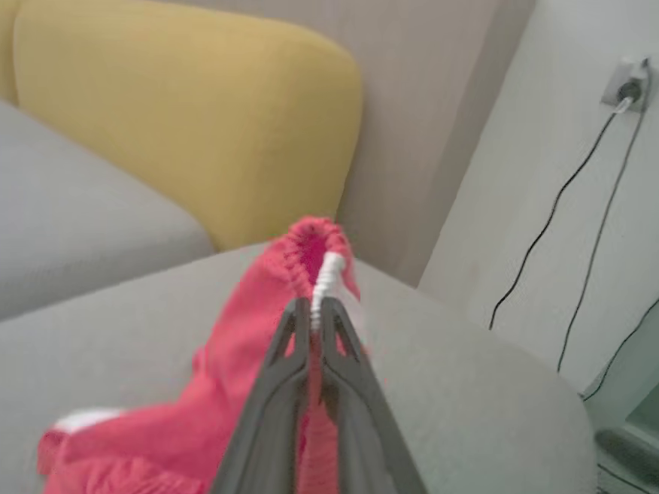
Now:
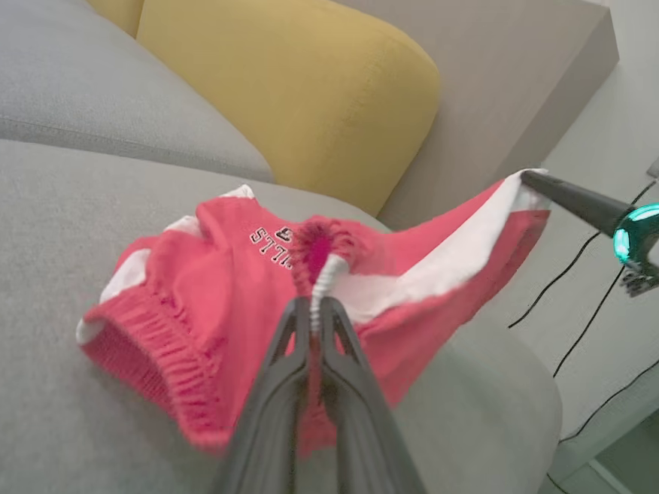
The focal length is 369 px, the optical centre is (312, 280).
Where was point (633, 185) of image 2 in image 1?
[593, 125]
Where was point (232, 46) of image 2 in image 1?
[118, 96]
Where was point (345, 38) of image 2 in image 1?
[236, 61]
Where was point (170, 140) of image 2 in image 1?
[74, 249]
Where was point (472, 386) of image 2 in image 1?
[493, 489]
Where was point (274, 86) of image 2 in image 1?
[177, 133]
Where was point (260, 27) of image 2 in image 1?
[140, 69]
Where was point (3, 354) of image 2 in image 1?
out of view
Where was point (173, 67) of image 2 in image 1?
[66, 131]
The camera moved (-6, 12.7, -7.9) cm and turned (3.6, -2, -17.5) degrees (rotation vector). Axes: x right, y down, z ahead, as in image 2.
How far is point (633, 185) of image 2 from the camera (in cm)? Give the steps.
Same point in image 1: (593, 125)
Lens distortion: too large to triangulate
Estimated depth ≈ 83.1 cm
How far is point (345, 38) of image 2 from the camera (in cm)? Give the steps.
Same point in image 1: (236, 61)
Lens distortion: small
Without the rotation = (236, 61) rotated by (-3.6, 2, 17.5) degrees = (315, 82)
Parallax in y = 82 − 38 = 44 px
Pixels from centre = 82 − 280 = -198 px
Depth = (focal length × move down − pixels from centre × move ahead) ÷ parallax = (369 × 12.7 − (-198) × (-7.9)) ÷ 44 = (4686.3 − 1564.2) ÷ 44 = 3122.1 ÷ 44 = 71.0 cm
